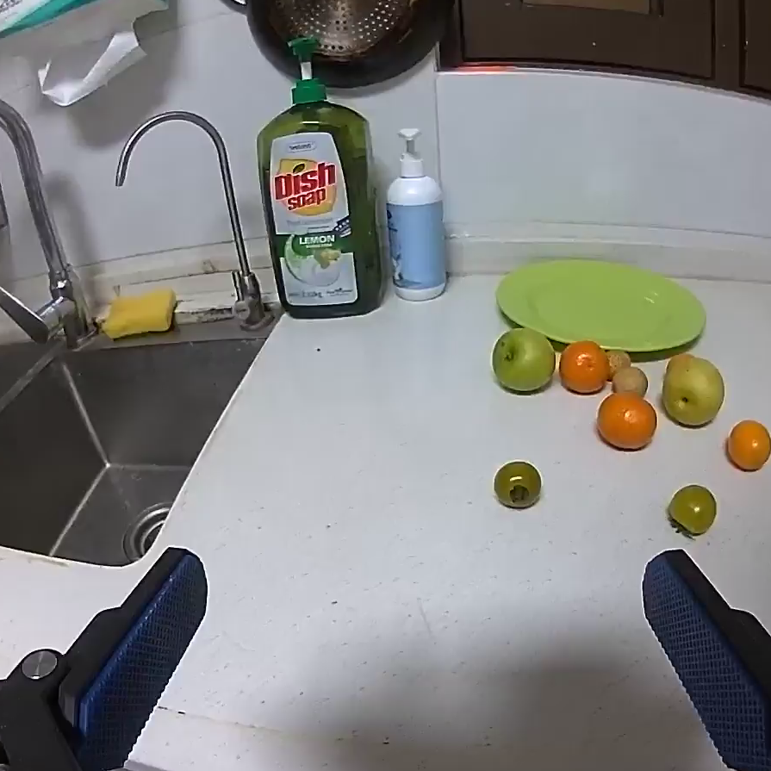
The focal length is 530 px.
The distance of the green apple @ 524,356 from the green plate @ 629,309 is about 20 cm.
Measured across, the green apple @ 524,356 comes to 5 cm.
